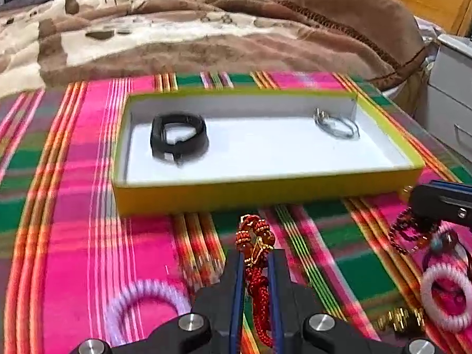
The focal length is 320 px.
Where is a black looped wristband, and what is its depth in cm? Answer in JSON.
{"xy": [196, 143], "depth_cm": 30.7}
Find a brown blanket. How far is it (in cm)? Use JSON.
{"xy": [313, 24], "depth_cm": 96.4}
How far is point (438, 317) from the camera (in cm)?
18.9
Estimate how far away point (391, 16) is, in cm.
84.6
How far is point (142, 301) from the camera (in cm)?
18.3
